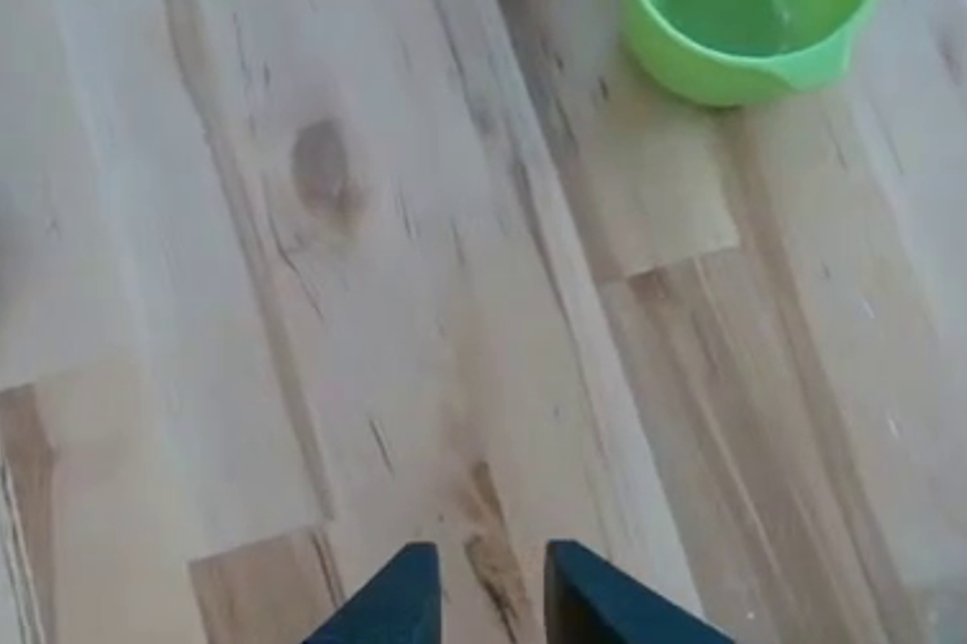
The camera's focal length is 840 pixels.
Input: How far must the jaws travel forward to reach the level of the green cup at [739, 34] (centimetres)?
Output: about 17.6 centimetres
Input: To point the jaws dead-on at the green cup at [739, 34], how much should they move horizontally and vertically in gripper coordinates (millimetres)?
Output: right: 83 millimetres / up: 80 millimetres
